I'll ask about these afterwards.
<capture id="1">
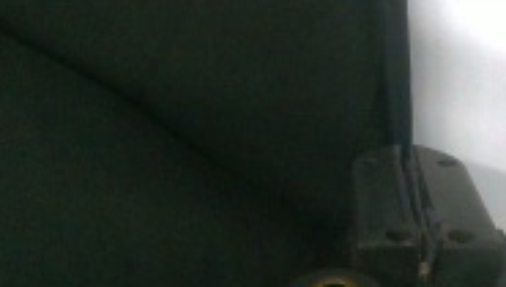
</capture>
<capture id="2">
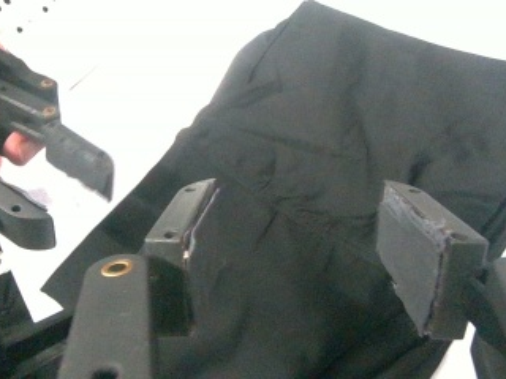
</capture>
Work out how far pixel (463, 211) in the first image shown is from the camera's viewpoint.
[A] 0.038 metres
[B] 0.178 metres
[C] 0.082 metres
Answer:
[C]
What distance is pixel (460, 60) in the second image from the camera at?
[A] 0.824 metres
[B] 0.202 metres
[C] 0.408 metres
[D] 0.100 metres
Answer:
[B]
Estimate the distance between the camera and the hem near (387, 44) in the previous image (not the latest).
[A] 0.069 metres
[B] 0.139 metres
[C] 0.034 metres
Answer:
[B]
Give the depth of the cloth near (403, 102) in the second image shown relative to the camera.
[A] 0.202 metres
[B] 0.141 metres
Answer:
[A]
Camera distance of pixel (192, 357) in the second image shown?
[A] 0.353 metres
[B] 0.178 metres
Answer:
[B]
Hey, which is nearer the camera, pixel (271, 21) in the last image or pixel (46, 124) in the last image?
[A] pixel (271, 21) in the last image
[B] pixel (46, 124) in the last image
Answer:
[B]
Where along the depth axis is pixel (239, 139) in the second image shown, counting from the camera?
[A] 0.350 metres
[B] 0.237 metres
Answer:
[B]
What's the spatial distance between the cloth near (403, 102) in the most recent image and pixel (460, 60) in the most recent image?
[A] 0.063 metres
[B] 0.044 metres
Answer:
[B]
